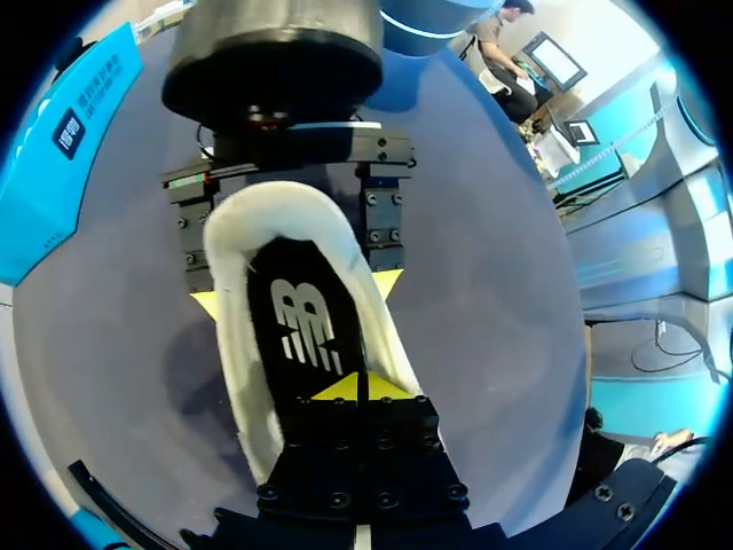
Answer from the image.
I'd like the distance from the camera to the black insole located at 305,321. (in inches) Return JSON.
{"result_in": 5.0}

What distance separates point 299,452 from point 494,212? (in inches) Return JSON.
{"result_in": 10.7}

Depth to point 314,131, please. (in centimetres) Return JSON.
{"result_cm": 9.2}

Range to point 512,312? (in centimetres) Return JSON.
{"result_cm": 21.6}

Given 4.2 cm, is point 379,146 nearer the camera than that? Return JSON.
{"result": false}

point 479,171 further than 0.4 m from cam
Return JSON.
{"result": false}

